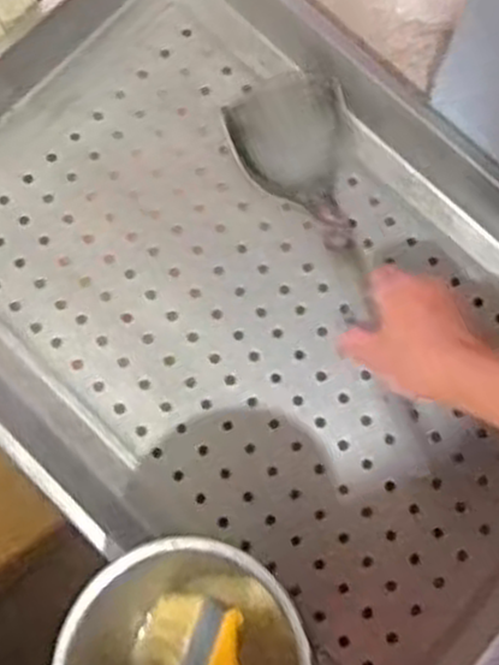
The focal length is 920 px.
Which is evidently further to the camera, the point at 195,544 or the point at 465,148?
the point at 465,148

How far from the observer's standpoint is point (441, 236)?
71.3 cm

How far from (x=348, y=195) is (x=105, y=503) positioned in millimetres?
296

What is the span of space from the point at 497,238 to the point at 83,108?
0.346 m

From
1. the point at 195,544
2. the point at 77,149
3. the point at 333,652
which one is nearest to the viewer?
the point at 195,544

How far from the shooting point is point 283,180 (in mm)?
707

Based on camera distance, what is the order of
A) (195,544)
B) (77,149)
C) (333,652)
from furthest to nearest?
(77,149)
(333,652)
(195,544)

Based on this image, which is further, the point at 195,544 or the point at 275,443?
the point at 275,443

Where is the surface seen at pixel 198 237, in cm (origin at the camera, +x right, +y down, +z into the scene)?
(-3.9, -7.5, 71.3)

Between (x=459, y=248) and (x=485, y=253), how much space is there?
2.0 cm

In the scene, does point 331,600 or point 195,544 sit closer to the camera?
point 195,544

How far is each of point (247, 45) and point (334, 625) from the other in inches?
17.79

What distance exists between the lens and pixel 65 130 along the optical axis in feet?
2.387

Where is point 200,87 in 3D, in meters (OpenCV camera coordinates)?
(-0.040, -0.199, 0.730)

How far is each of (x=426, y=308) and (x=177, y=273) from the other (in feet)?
0.666

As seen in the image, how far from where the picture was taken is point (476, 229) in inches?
28.02

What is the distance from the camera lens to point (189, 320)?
0.701 metres

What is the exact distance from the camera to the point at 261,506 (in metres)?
0.677

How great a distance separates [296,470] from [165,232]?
20.7 cm

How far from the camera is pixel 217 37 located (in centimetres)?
73.8

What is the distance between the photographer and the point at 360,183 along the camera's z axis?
2.346 ft

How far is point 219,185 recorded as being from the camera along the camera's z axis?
2.360 ft

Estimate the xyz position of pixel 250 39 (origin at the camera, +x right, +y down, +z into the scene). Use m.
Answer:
(0.001, -0.242, 0.737)
